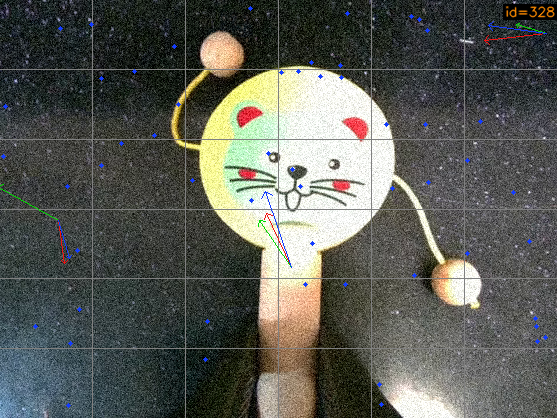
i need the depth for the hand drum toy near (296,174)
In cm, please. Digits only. 8.8
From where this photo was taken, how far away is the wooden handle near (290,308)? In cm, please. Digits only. 8.5
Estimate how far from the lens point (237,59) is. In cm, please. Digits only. 10.8
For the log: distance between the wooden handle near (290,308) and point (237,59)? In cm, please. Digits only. 7.0
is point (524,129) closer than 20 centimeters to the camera yes
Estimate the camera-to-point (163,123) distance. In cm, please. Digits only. 11.3
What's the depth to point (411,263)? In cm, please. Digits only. 10.5
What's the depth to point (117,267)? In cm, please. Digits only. 10.6
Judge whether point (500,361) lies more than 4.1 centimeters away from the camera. yes
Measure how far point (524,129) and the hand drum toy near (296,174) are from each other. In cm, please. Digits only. 7.5
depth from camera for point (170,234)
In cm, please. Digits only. 10.8
